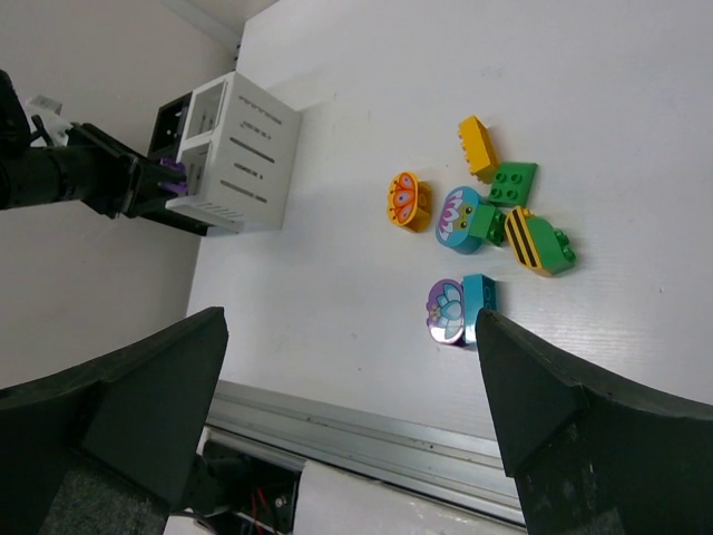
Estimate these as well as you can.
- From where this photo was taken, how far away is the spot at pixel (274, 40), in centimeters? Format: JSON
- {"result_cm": 79.7}
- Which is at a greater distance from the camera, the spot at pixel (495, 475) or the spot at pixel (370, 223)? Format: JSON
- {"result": "spot at pixel (370, 223)"}
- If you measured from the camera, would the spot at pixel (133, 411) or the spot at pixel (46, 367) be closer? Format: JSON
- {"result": "spot at pixel (133, 411)"}
